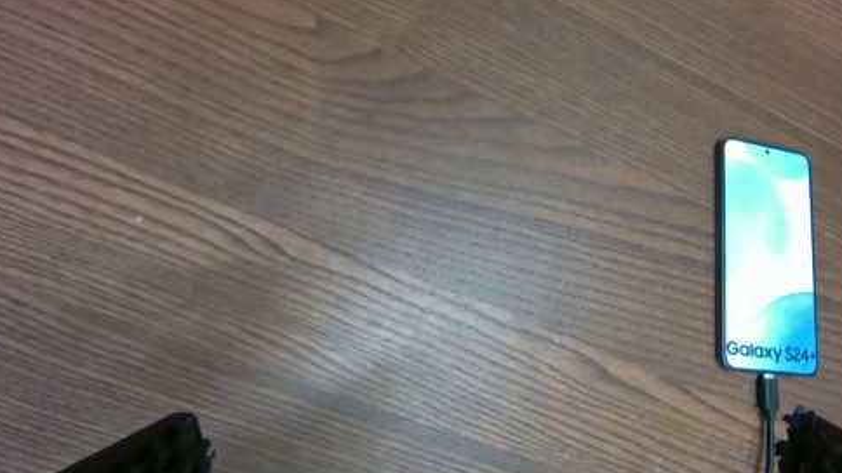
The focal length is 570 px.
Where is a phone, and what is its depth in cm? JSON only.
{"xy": [766, 223], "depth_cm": 38.4}
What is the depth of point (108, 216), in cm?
27.7
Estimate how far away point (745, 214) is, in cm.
38.1
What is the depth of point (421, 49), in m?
0.342
